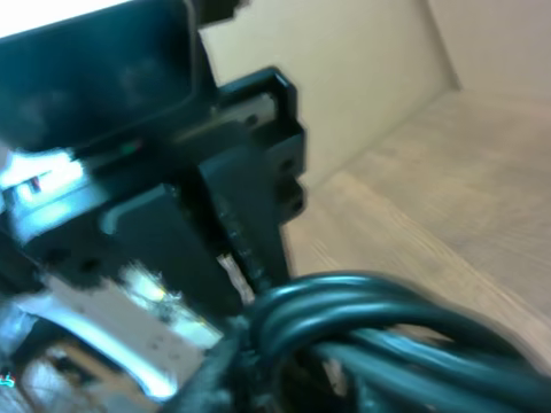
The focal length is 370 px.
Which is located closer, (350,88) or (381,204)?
(381,204)

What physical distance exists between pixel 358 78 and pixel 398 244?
1.657ft

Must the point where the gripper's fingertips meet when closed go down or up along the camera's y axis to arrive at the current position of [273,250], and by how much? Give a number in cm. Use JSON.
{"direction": "up", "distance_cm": 2.1}

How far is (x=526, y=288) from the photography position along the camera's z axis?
17.69 inches

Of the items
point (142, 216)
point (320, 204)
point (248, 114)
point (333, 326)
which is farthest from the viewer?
point (320, 204)

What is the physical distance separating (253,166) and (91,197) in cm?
4.6

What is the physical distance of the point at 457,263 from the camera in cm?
54.3

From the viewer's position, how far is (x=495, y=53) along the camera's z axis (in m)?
0.758

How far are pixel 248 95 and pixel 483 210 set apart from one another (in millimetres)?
582

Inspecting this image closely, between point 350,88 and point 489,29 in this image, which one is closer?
point 489,29

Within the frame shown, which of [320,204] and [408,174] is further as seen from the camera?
[320,204]

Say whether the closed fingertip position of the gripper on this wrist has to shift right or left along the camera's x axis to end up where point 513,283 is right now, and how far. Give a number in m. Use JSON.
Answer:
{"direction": "right", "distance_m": 0.306}

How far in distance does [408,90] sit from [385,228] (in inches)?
19.11

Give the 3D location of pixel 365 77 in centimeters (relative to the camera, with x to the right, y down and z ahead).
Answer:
(23.7, -33.9, 95.7)

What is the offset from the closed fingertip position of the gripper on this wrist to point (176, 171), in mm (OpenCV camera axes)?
(-37, -45, 17)

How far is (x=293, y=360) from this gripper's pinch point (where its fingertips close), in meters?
0.023

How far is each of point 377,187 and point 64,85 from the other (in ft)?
2.648

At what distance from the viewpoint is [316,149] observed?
0.995m

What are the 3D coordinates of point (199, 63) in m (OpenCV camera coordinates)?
(-0.019, -0.035, 0.093)

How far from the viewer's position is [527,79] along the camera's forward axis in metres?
0.720

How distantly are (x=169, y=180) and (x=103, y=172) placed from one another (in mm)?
19

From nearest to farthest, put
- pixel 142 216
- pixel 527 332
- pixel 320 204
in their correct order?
pixel 142 216, pixel 527 332, pixel 320 204

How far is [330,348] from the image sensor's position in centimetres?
7.1

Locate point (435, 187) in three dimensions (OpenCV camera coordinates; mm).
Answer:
(316, -37, 711)

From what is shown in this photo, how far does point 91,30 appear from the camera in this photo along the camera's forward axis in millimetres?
68

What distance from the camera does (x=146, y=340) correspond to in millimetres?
411

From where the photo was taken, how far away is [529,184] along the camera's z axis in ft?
1.882
